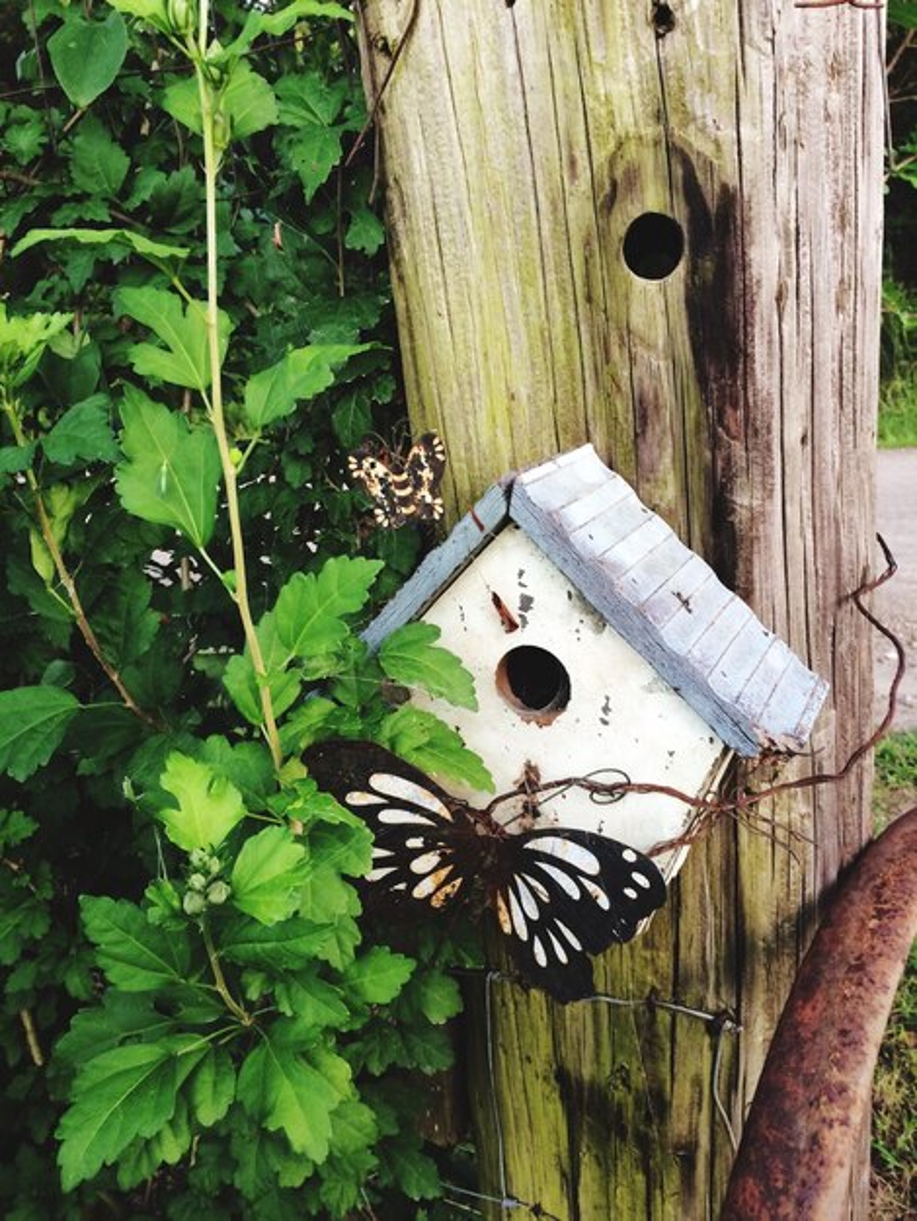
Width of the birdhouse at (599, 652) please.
Approximately 16.0 centimetres.
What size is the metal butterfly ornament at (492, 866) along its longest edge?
Approximately 16.6 centimetres.
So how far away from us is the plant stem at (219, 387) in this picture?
Approximately 56.6 centimetres.
